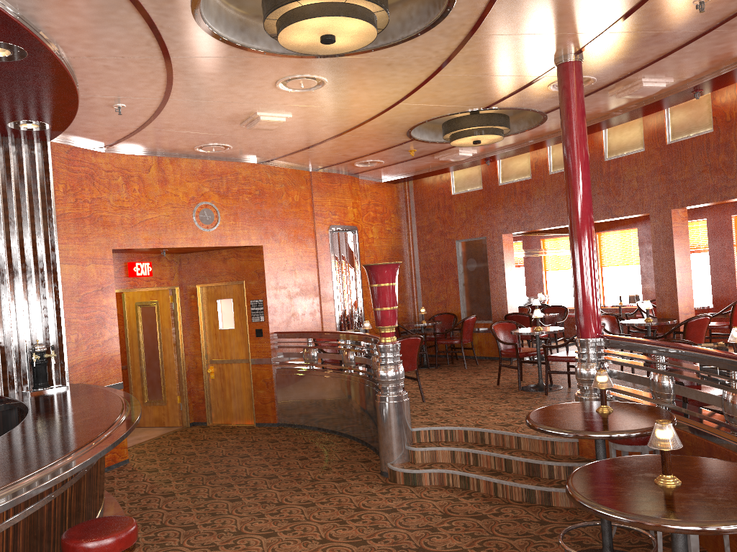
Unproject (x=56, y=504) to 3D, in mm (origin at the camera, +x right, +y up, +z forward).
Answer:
(-1768, -1249, 3617)

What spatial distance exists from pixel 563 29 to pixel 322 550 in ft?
13.6

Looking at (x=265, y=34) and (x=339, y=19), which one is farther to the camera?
(x=265, y=34)

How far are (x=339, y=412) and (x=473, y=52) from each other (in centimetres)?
454

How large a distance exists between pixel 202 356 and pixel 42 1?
598cm

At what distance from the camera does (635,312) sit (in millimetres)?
10613

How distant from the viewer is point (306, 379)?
8254 mm

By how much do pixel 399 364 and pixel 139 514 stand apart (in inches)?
104

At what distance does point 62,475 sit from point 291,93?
12.5 feet

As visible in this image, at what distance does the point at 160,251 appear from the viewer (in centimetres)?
819

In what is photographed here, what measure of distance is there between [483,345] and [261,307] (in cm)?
405

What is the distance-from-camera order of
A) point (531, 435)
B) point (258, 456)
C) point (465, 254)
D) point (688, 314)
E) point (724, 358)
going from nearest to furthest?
point (724, 358) < point (531, 435) < point (258, 456) < point (688, 314) < point (465, 254)

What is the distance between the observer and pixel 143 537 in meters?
4.97

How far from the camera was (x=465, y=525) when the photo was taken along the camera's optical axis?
474cm

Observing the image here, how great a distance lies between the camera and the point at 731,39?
17.0 feet

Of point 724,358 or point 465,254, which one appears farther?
point 465,254

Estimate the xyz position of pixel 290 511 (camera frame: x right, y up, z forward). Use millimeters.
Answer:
(-650, -1889, 5313)

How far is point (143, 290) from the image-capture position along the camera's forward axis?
8.38m

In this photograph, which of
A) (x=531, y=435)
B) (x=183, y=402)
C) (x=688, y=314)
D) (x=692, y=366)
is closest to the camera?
(x=692, y=366)

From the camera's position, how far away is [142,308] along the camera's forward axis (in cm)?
918

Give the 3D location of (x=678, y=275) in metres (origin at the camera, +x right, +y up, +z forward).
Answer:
(3.77, 0.11, 7.77)

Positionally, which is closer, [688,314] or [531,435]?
[531,435]

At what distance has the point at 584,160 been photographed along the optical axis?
208 inches
